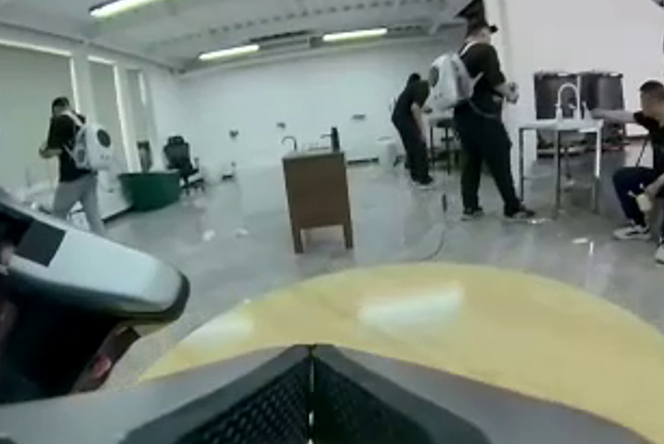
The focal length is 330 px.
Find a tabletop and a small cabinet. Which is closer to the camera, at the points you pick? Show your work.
Tabletop: pixel (552, 330), depth ≈ 29.9 cm
Small cabinet: pixel (316, 200), depth ≈ 236.0 cm
Comparison: 29.9 < 236.0
Closer: tabletop
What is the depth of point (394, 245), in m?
2.388
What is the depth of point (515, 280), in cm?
41.0
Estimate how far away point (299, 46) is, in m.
5.076
